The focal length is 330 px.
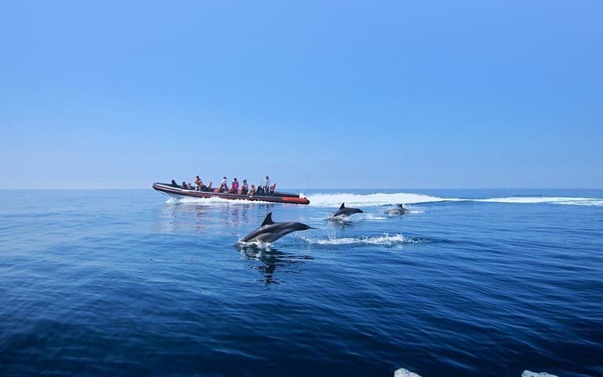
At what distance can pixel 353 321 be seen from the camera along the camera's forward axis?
310 inches

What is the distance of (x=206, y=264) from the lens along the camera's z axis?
13.8m

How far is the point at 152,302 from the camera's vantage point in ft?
29.5

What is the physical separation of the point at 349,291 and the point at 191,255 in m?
8.59

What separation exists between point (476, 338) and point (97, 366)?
7.52m

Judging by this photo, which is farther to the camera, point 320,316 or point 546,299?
point 546,299

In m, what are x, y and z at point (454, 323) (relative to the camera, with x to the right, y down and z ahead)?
(3.67, 3.23, 7.88)

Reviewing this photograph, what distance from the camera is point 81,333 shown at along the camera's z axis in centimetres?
708

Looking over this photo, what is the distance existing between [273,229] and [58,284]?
30.2 feet

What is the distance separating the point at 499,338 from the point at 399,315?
219cm

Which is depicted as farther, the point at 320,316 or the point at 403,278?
the point at 403,278

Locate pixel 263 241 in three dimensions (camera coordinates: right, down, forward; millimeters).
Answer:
(-2069, 2879, 17812)

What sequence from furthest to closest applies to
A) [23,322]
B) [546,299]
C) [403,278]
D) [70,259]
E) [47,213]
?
1. [47,213]
2. [70,259]
3. [403,278]
4. [546,299]
5. [23,322]

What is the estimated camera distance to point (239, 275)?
12.0 meters

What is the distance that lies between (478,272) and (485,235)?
13.0 metres

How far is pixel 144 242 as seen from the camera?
19516mm

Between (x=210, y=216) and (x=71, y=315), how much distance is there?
26182 millimetres

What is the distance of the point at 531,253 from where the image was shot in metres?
17.4

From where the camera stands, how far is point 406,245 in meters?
18.5

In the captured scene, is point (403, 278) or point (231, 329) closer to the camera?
point (231, 329)

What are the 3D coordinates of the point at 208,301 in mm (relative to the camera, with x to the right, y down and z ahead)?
(-2594, 3163, 9141)

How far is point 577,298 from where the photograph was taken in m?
9.91

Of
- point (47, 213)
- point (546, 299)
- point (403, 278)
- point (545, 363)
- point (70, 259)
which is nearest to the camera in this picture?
point (545, 363)
